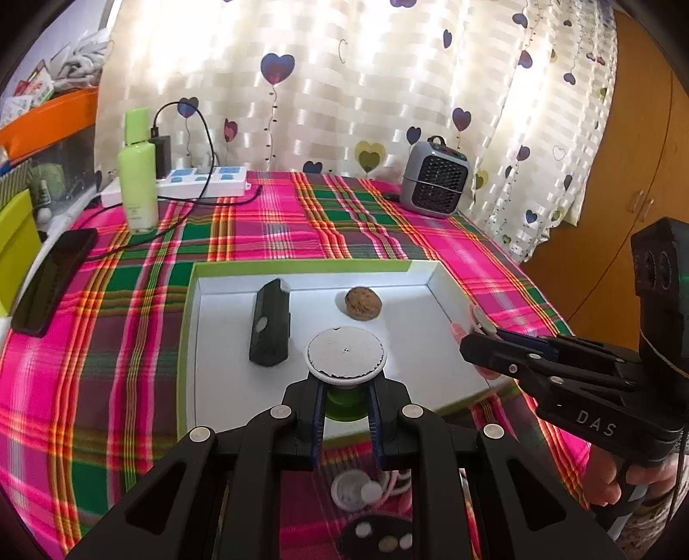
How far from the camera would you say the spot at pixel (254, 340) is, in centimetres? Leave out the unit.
17.2
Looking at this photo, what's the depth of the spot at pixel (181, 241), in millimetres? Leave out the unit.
256
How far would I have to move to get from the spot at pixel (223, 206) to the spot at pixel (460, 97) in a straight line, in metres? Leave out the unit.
0.613
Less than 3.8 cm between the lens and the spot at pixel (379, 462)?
no
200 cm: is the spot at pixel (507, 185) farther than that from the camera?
no
